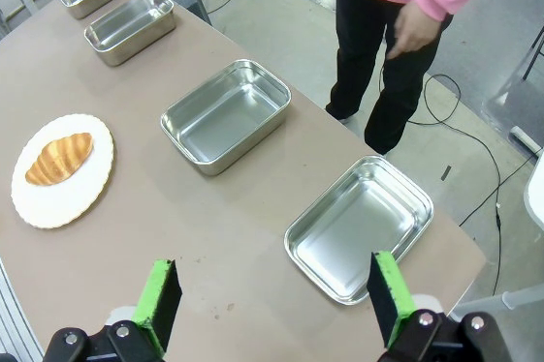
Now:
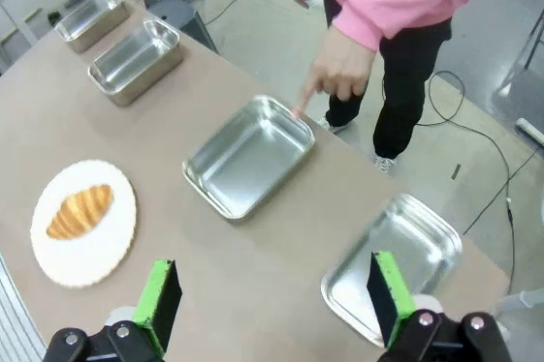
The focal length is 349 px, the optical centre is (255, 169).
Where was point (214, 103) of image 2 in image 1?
[200, 66]
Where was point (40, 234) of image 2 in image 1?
[19, 178]
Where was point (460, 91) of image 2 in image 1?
[456, 95]
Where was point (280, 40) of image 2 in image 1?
[281, 33]
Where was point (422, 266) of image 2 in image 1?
[393, 234]
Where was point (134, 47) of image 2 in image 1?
[130, 15]
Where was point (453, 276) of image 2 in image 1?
[425, 246]
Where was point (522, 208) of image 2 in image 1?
[510, 215]
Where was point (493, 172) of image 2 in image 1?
[483, 177]
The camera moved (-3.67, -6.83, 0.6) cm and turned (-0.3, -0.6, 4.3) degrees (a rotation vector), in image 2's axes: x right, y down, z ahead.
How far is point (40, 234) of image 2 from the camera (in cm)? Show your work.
Same point in image 1: (19, 178)
Lens distortion: too large to triangulate
Depth by eye: about 54.3 cm
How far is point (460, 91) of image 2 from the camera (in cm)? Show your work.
Same point in image 1: (456, 95)
Lens distortion: too large to triangulate
Depth by eye: about 160.5 cm
